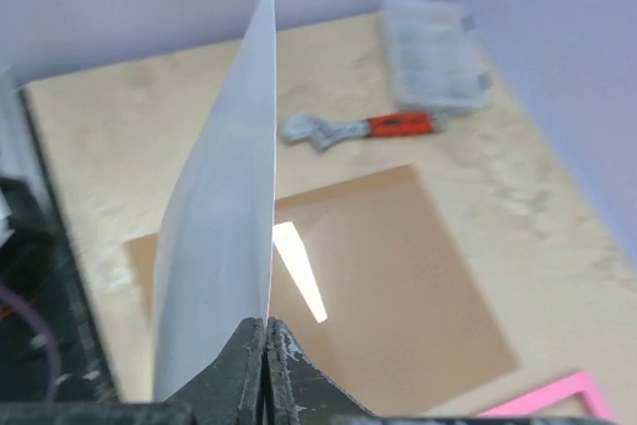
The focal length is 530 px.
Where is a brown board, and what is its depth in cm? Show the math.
Position in the image: (401, 334)
Edges: (314, 190), (432, 407)
Size in pixels = √((432 − 314)² + (407 − 190)²) = 247 px
Physical size ≈ 30.5 cm
Distance from the camera = focal length × physical size / size in pixels = 530 × 30.5 / 247 = 65.4 cm
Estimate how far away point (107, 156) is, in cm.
68.8
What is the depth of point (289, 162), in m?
0.72
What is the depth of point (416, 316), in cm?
65.7
